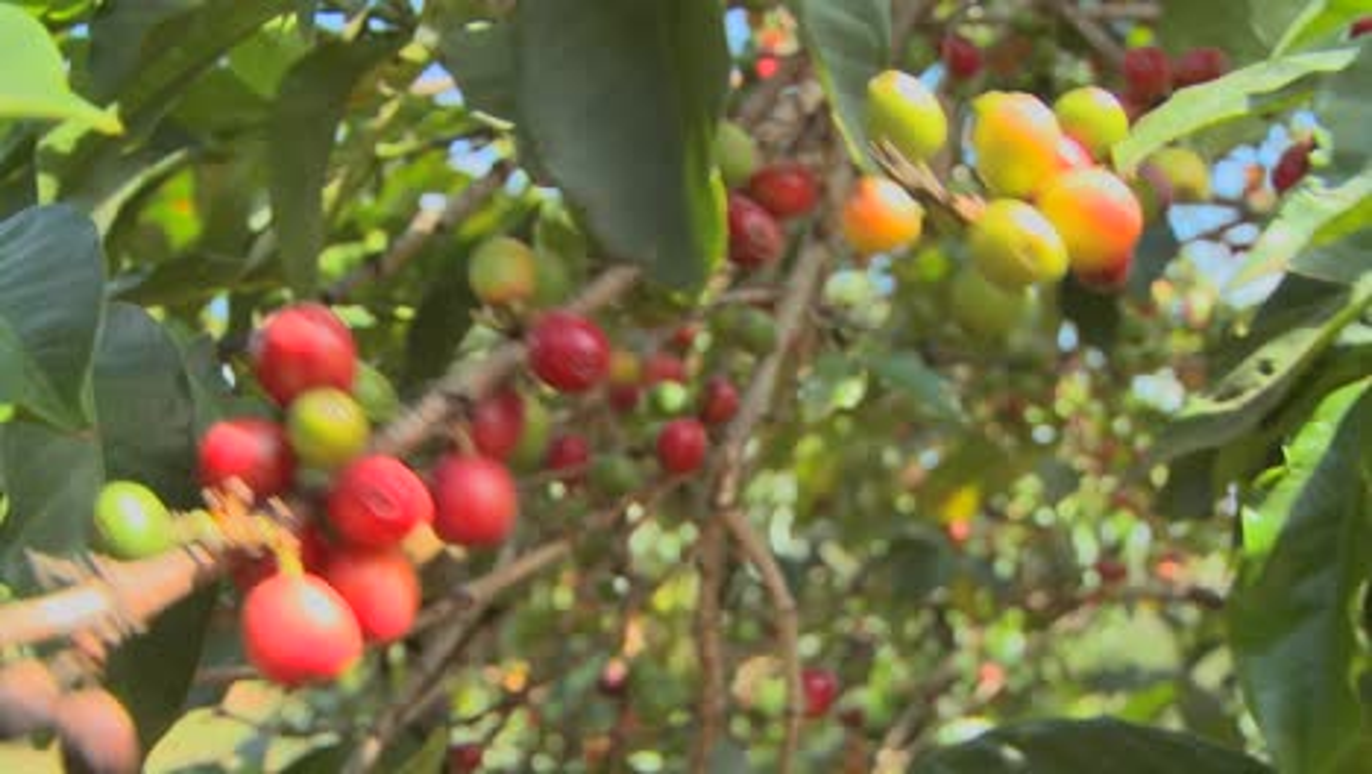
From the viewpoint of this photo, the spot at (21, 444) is 15 inches away.
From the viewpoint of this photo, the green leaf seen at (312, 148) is 18 inches away.
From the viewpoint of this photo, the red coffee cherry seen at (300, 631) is 13 inches away.
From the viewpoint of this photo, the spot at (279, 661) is 13 inches away.
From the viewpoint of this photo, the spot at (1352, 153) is 15 inches away.
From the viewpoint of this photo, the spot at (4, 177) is 20 inches away.
